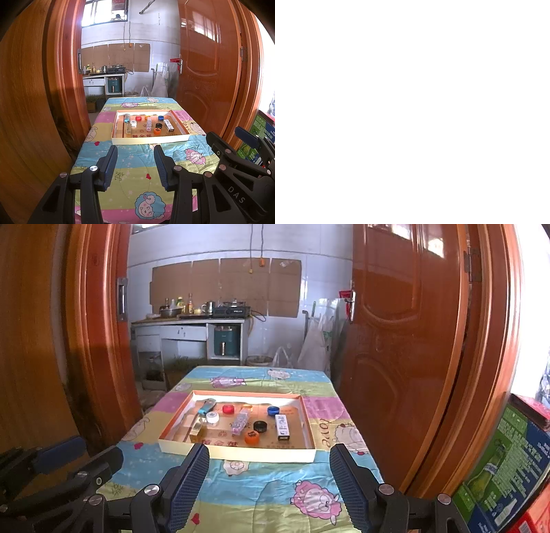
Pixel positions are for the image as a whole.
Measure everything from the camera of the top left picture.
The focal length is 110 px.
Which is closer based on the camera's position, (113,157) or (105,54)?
(113,157)

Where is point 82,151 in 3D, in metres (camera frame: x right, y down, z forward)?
(-0.192, 0.110, 0.328)

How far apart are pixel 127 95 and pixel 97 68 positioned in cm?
95.6

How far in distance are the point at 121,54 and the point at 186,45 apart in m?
1.508

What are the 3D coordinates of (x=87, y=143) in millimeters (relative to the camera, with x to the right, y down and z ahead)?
(-185, 88, 363)

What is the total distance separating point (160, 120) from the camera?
0.518 metres

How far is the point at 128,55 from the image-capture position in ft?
6.408

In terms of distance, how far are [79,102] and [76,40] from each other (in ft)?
0.784

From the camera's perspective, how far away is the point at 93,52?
184.1 cm

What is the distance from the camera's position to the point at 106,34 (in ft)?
5.448

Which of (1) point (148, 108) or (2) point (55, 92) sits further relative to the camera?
(1) point (148, 108)

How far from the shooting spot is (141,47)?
6.158ft

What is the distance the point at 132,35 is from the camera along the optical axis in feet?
5.642

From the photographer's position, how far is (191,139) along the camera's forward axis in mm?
395

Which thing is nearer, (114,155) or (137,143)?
(114,155)

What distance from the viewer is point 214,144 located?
99 millimetres

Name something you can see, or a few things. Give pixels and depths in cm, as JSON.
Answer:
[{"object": "tray", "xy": [149, 140], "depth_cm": 37.2}]

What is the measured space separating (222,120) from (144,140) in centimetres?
59.2
